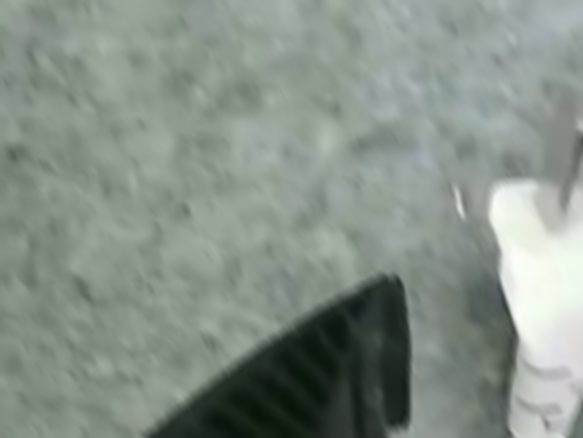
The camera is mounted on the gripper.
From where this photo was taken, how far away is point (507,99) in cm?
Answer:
13.6cm.
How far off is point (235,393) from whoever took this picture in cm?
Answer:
11.1cm.
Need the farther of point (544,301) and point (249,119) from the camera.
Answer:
Point (249,119).
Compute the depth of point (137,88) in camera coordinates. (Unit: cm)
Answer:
15.0cm.
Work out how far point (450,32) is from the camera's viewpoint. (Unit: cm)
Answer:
13.3cm.
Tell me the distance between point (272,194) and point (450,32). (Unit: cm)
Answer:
3.9cm.
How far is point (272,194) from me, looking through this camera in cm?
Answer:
15.4cm.
